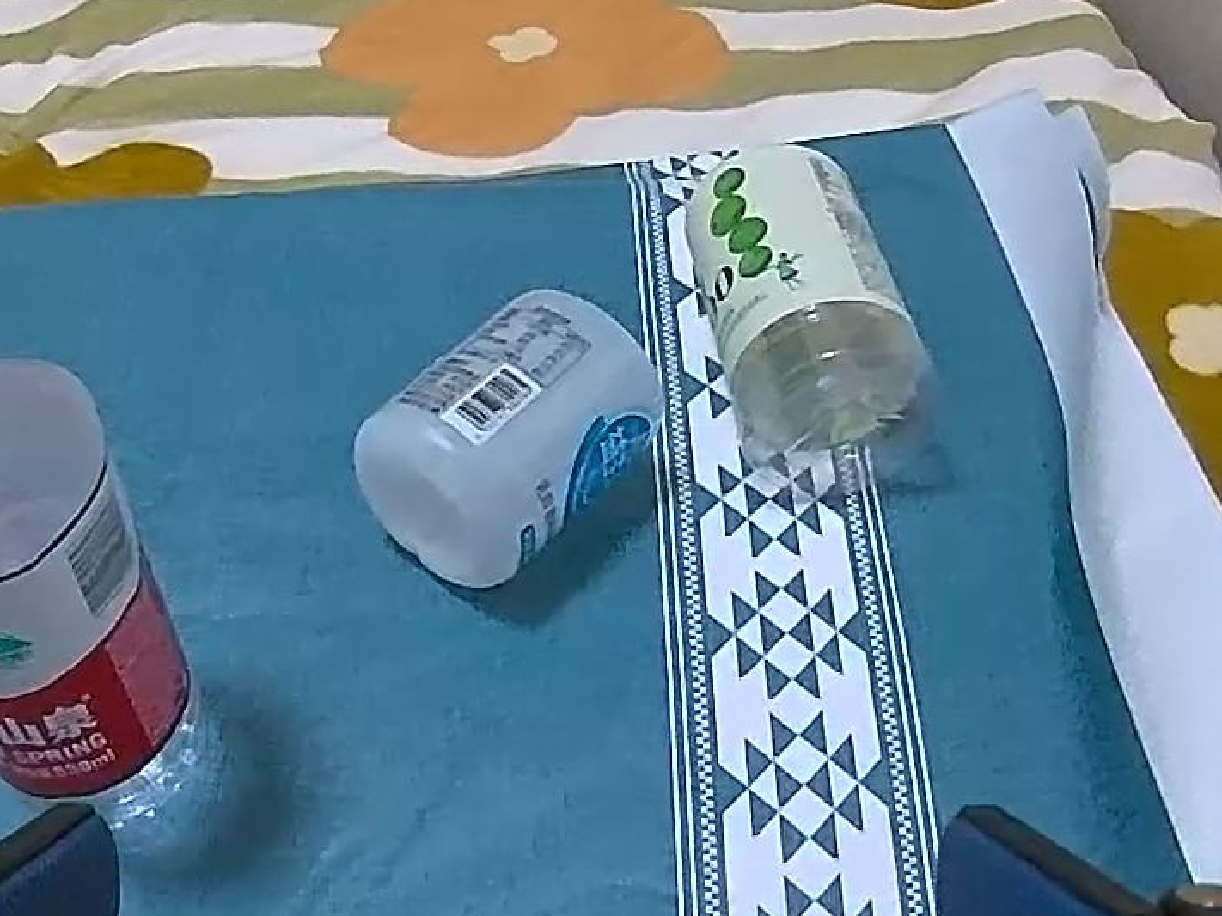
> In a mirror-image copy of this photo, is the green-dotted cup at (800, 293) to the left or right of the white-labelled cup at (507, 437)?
Left
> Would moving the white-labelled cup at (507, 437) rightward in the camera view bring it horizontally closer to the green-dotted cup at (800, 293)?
Yes
